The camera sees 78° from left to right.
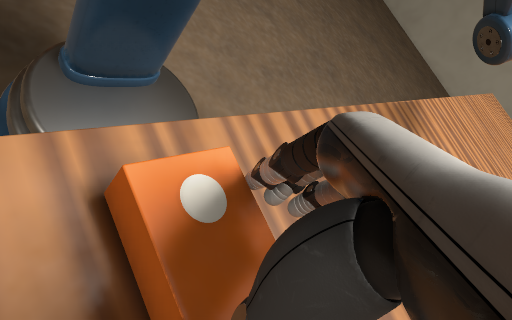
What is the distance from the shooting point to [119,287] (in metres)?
0.225

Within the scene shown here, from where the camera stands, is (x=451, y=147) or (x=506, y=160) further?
(x=506, y=160)

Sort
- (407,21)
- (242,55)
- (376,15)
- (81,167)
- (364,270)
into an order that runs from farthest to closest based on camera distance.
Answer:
(407,21), (376,15), (242,55), (81,167), (364,270)

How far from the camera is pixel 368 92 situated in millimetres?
3066

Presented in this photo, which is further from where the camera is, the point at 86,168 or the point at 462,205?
the point at 86,168

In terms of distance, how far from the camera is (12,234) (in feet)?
0.666

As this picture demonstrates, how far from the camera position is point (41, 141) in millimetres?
240

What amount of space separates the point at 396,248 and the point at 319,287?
27 mm

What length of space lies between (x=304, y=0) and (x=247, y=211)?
3.427 m

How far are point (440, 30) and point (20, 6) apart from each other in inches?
223.44

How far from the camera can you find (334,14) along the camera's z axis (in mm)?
3581

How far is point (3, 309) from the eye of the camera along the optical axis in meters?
0.184

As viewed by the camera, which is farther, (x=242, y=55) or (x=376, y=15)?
(x=376, y=15)

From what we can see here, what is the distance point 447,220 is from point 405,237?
0.45 inches

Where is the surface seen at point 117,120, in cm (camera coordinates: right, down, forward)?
(-40.6, -11.6, 92.5)

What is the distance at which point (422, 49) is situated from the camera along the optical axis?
531.3 centimetres

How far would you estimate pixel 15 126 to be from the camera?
32.33 inches

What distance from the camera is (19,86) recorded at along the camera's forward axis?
870 millimetres

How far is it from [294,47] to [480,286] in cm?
267.6

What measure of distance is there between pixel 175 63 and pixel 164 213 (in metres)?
1.554

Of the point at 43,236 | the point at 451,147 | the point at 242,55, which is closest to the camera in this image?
the point at 43,236

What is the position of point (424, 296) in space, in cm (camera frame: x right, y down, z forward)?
(4.2, 3.4, 7.8)

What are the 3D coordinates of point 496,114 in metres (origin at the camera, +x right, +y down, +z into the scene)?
(1.232, -0.233, 1.618)
